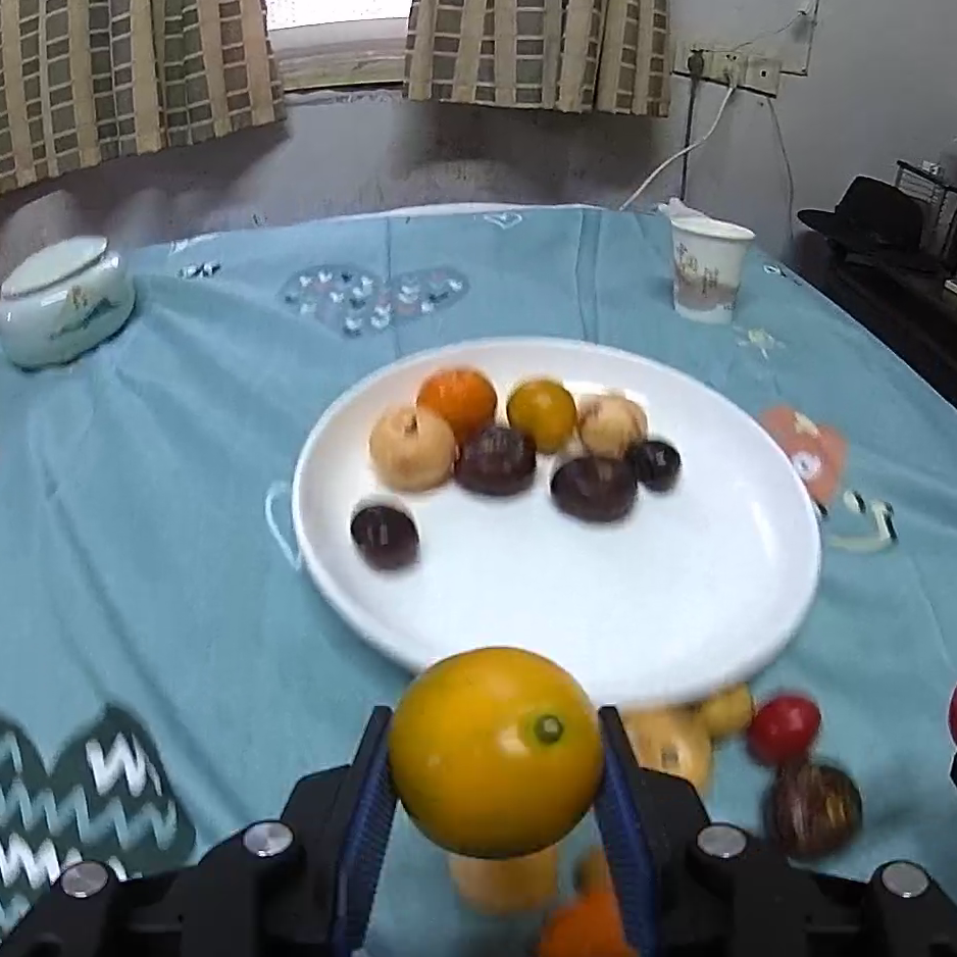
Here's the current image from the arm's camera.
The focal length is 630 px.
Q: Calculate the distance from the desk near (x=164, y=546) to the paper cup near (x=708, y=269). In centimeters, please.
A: 44.5 cm
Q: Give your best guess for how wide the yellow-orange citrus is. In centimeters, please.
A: 3.6 cm
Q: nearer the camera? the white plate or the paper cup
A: The white plate
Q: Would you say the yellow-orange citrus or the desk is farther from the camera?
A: The desk
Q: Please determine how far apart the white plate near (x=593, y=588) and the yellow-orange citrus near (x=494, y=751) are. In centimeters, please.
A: 19.8 cm
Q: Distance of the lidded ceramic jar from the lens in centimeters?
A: 39.3 cm
